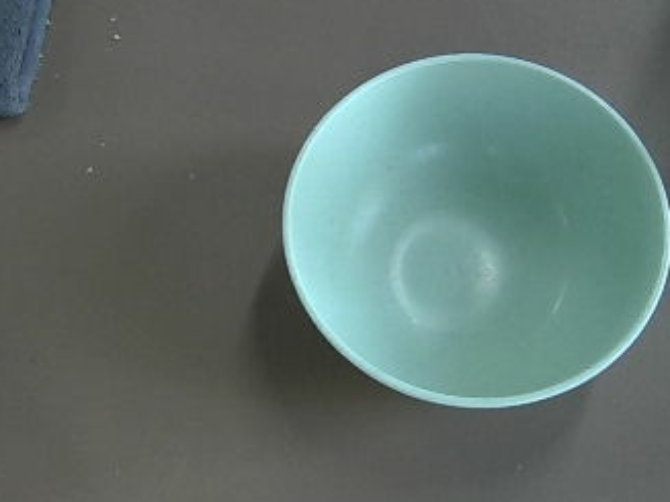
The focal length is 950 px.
Does the spot at 115,462 sit beyond the 0.2 meters mark from the camera? (Y/N)
Y
which one is more distant the spot at 476,70 or the spot at 644,99
spot at 644,99
Find the depth of the spot at 160,488. (in m) Number only.
0.366
the spot at 505,197 further from lens than the spot at 519,390
(Y/N)
Y
